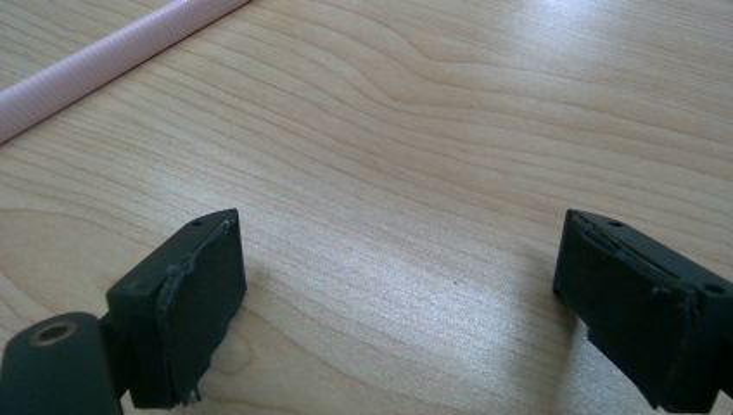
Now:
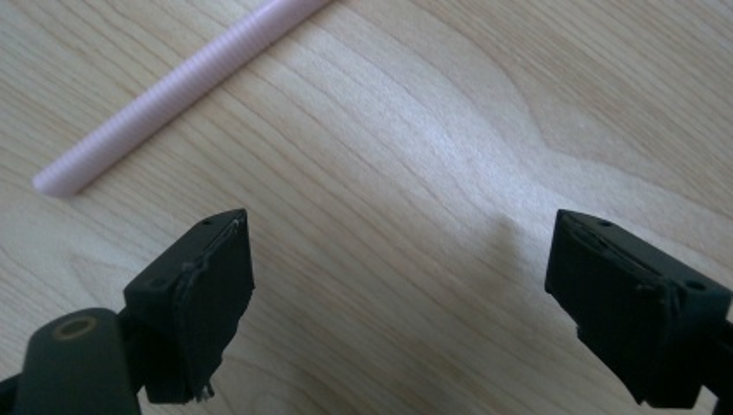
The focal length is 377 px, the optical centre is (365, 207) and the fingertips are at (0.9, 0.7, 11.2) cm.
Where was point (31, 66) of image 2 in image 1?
out of view
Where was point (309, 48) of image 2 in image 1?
[232, 31]
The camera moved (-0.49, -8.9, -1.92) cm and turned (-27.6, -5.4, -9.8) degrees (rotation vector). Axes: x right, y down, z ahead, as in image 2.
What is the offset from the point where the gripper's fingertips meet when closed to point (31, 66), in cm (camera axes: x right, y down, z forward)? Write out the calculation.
Match in image 1: out of view, so can't triangulate
Estimated depth: about 12.7 cm
Right of the camera = (x - centre x) * depth / focal length = (31 - 365) * 12.7 / 377 = -11.3 cm
Down from the camera = (y - centre y) * depth / focal length = (66 - 207) * 12.7 / 377 = -4.7 cm
From the fingertips = (right, down, depth) - fingertips = (-11.3, -4.7, 12.7) - (0.9, 0.7, 11.2) = (-12.2, -5.4, 1.5) cm
Would closing now pinch that exact spot? no
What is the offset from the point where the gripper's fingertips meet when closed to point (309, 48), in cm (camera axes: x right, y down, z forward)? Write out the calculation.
Match in image 1: (232, 31)
Lens distortion: small
Without the rotation = (232, 31) rotated by (27.6, 5.4, 9.8) degrees = (282, -305)
Disparity in y = -305 - 48 = -353 px
Pixels from centre = -305 - 207 = -512 px
Depth = (focal length * move down - pixels from centre * move ahead) / disparity = (377 * (-8.9) - (-512) * (-1.92)) / (-353) = (-3355.3 - 983.04) / (-353) = -4338.34 / (-353) = 12.3 cm
Right of the camera = (x - centre x) * depth / focal length = (309 - 365) * 12.3 / 377 = -1.8 cm
Down from the camera = (y - centre y) * depth / focal length = (48 - 207) * 12.3 / 377 = -5.2 cm
From the fingertips = (right, down, depth) - fingertips = (-1.8, -5.2, 12.3) - (0.9, 0.7, 11.2) = (-2.7, -5.9, 1.1) cm
Would closing now pinch that exact spot? no
